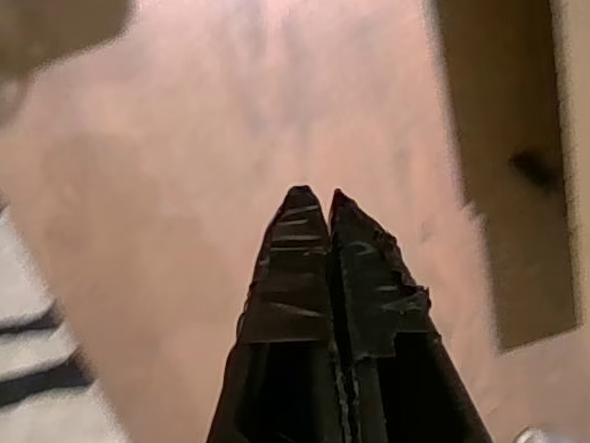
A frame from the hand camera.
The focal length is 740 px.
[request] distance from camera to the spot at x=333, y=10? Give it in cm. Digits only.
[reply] 59.3
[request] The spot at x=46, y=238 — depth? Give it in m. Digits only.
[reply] 0.615
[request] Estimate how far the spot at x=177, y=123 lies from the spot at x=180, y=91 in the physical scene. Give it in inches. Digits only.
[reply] 1.0
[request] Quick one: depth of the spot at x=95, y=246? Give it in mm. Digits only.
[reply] 628
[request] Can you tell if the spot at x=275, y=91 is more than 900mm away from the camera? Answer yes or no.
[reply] No
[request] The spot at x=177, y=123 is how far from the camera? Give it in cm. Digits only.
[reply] 60.1
